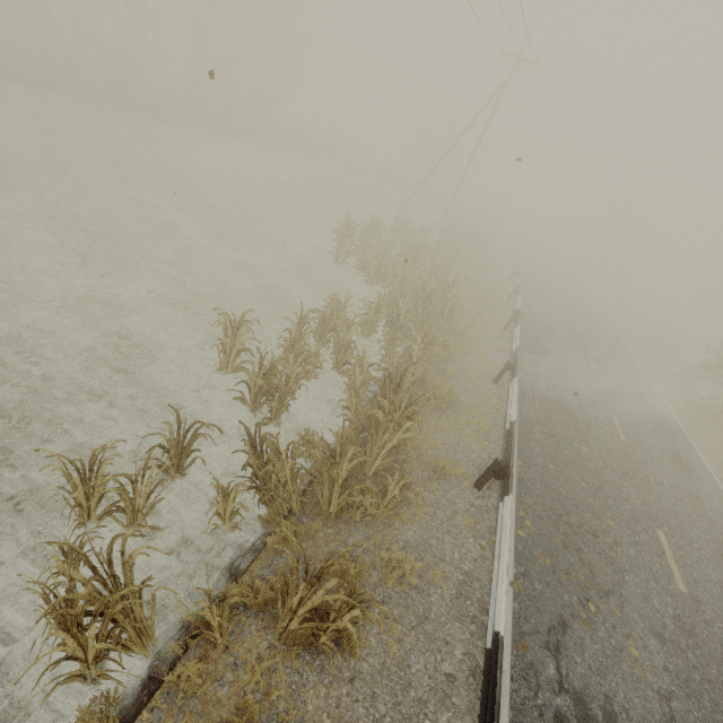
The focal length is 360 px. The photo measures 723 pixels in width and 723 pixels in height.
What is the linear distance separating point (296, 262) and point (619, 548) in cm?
1380

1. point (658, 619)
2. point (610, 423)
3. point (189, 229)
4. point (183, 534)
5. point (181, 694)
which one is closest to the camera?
point (181, 694)

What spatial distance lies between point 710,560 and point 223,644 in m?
10.5

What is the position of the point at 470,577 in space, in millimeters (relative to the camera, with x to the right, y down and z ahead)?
(1811, 3593, 6004)

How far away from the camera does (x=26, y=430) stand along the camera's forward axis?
5828 mm

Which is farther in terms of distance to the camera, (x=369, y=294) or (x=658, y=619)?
(x=369, y=294)

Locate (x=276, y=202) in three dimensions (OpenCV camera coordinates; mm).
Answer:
(-4918, -9152, 20844)

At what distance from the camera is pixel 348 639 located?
4613 millimetres

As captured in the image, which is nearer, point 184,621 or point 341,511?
point 184,621

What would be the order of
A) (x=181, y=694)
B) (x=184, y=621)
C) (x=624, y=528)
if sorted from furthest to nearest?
(x=624, y=528), (x=184, y=621), (x=181, y=694)

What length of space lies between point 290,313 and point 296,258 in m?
4.77

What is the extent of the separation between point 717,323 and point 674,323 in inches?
761

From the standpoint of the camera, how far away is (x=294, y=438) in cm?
775

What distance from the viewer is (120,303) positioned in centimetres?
917

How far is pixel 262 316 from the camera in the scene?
36.4 ft

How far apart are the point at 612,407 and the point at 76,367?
16117mm

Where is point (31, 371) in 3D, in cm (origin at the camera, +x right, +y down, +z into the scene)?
(-614, 18, 671)

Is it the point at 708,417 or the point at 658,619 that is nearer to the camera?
the point at 658,619

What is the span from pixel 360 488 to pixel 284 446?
189 cm

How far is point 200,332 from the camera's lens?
9422 millimetres

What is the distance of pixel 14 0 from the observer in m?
22.5

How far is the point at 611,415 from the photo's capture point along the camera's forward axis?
41.5ft

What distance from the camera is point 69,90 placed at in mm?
21125
